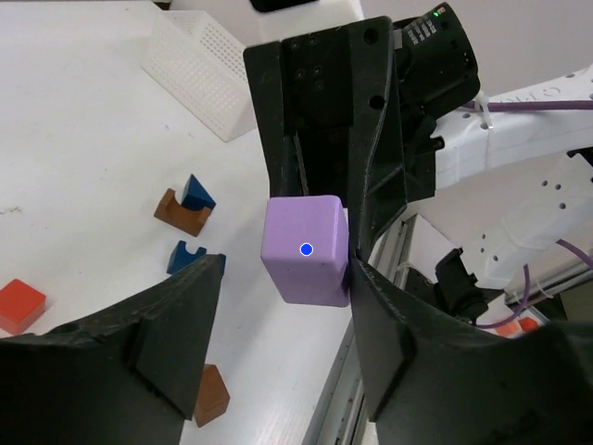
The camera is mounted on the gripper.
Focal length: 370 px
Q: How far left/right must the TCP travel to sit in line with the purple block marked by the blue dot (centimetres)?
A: 1.0 centimeters to the right or so.
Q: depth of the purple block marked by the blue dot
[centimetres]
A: It's roughly 13.6 centimeters from the lens.
